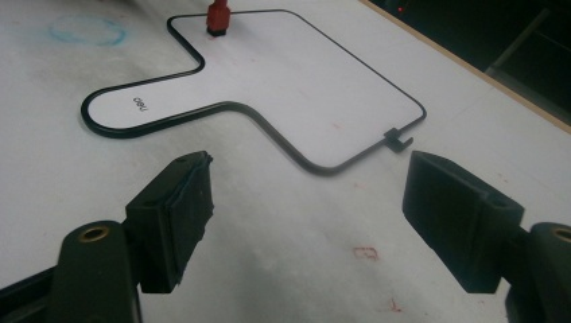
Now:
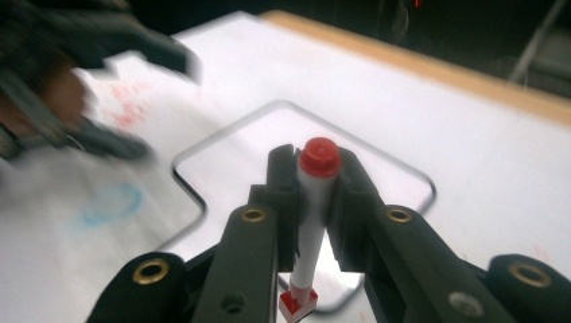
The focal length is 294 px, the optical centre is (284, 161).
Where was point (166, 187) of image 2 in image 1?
[159, 36]
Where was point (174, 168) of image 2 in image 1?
[171, 25]
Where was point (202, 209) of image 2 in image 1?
[200, 65]
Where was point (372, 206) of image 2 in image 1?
on the gripper
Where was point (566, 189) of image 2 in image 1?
[524, 144]
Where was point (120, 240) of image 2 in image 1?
[97, 64]
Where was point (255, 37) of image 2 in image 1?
out of view
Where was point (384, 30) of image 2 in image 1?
hidden
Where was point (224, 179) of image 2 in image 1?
[225, 47]
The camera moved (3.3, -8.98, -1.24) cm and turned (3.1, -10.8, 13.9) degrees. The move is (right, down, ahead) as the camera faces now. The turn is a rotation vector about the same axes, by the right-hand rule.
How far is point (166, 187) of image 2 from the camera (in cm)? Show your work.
In image 1: (159, 36)
Lens distortion: small
With the camera's turn undone = (159, 36) rotated by (-3.1, 10.8, -13.9) degrees = (200, 86)
Disparity in y = 86 - 187 = -101 px
Pixels from centre = 86 - 161 = -75 px
Depth = (focal length * move down - pixels from centre * move ahead) / disparity = (294 * (-8.98) - (-75) * (-1.24)) / (-101) = (-2640.12 - 93) / (-101) = -2733.12 / (-101) = 27.1 cm
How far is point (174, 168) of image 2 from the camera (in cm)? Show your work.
In image 1: (171, 25)
Lens distortion: small
With the camera's turn undone = (171, 25) rotated by (-3.1, 10.8, -13.9) degrees = (207, 73)
Disparity in y = 73 - 168 = -95 px
Pixels from centre = 73 - 161 = -88 px
Depth = (focal length * move down - pixels from centre * move ahead) / disparity = (294 * (-8.98) - (-88) * (-1.24)) / (-95) = (-2640.12 - 109.12) / (-95) = -2749.24 / (-95) = 28.9 cm
